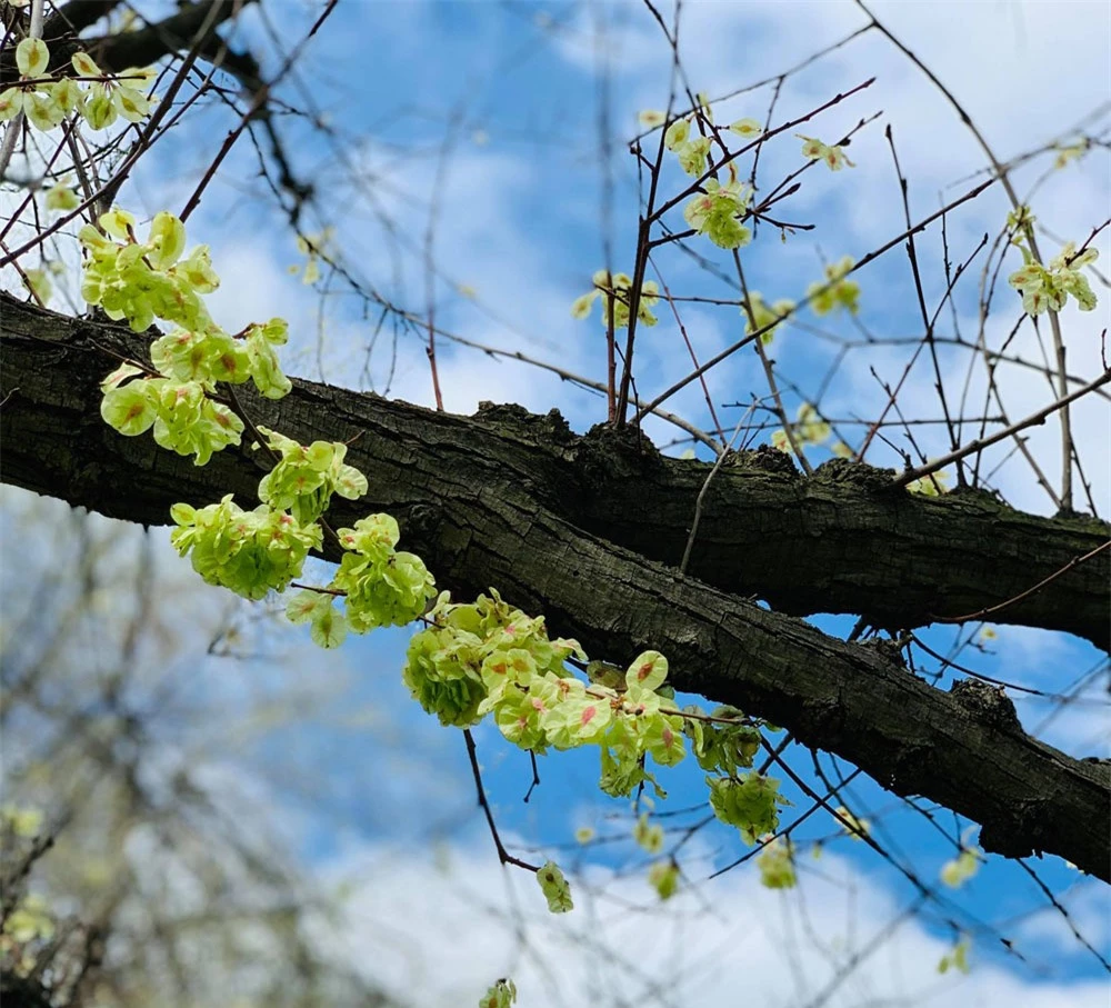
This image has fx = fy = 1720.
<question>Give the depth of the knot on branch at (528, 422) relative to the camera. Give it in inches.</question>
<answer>25.2 inches</answer>
